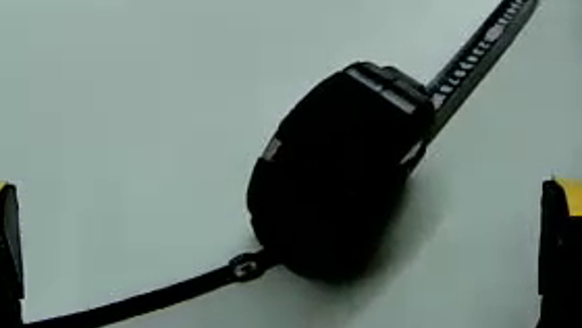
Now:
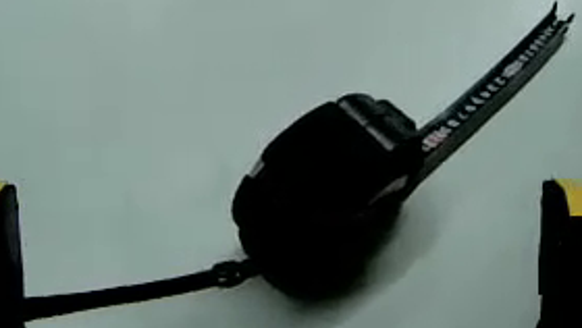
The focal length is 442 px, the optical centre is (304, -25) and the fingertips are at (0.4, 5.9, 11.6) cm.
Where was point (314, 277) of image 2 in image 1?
[334, 259]
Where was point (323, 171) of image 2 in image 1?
[342, 142]
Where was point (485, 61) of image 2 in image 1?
[466, 28]
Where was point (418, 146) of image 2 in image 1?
[428, 109]
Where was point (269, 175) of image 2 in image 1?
[284, 154]
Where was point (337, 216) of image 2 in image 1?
[360, 190]
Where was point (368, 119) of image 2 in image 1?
[382, 84]
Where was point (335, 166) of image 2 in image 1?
[353, 135]
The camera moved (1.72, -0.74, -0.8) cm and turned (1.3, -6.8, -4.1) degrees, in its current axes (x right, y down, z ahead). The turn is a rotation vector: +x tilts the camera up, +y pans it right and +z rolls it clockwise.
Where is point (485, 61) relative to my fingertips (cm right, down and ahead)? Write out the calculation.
Match in image 1: (466, 28)
Lens distortion: too large to triangulate
Depth by eye ≈ 32.1 cm
Right of the camera ≈ 14.2 cm
Down from the camera ≈ 6.7 cm
From the fingertips = (right, down, depth) - fingertips = (14.2, 6.7, 32.1) - (0.4, 5.9, 11.6) = (13.8, 0.8, 20.5) cm
Between the fingers? no
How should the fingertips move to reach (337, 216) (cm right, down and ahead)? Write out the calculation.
Match in image 1: (360, 190)
Lens distortion: large, but it mostly cancels out here
Without the rotation = (360, 190) rotated by (-1.3, 6.8, 4.1) degrees = (399, 213)
Shift in x = 399 - 337 = 62 px
Pixels from centre = 399 - 304 = 95 px
Depth = (focal length × move right - pixels from centre × move ahead) / shift = (442 × 1.72 - 95 × (-0.8)) / 62 = (760.24 - (-76)) / 62 = 836.24 / 62 = 13.5 cm
Right of the camera ≈ 1.1 cm
Down from the camera ≈ 8.3 cm
From the fingertips = (right, down, depth) - fingertips = (1.1, 8.3, 13.5) - (0.4, 5.9, 11.6) = (0.7, 2.4, 1.9) cm
Between the fingers? no
